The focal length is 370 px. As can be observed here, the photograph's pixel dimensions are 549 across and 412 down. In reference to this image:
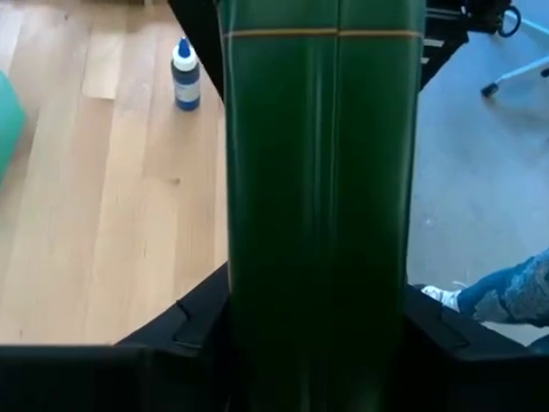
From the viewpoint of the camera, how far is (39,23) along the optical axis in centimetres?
51.7

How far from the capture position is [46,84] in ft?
1.607

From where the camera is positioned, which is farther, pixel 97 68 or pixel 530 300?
pixel 530 300

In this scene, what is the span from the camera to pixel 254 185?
0.065m

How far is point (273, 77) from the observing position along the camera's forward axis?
6.1 cm

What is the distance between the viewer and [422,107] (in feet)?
5.468

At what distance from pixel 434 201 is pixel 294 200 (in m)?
1.586

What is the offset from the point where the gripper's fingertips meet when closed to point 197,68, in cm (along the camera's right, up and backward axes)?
(-10.1, 18.9, -34.1)

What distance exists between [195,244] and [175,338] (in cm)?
40.7

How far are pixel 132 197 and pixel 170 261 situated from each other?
9.7 cm

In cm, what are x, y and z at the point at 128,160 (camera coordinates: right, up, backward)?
(-19.1, 5.9, -47.6)

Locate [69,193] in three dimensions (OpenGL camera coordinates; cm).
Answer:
(-25.5, 1.5, -44.9)

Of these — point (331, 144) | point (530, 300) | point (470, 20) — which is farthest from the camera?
point (530, 300)

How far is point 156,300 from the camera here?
0.428m

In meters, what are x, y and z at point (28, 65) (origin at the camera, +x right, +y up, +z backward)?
(-0.339, 0.192, -0.494)

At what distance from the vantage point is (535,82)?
1.832 meters

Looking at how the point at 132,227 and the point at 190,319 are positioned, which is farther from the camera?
the point at 132,227

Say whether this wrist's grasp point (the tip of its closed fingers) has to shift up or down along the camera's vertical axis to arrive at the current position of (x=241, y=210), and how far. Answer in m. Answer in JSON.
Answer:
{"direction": "up", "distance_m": 0.019}

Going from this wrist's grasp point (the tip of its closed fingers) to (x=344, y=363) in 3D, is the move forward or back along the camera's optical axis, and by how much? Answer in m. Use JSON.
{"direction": "back", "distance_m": 0.040}

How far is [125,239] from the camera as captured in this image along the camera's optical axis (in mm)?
444

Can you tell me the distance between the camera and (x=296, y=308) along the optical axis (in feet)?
0.223

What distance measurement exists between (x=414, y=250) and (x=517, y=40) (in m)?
1.311

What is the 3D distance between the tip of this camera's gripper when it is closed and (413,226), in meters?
1.458

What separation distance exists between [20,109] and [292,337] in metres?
0.527

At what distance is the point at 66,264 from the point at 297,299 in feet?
1.429

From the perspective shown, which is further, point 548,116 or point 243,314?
point 548,116

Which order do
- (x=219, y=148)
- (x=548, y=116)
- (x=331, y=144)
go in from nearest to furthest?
(x=331, y=144)
(x=219, y=148)
(x=548, y=116)
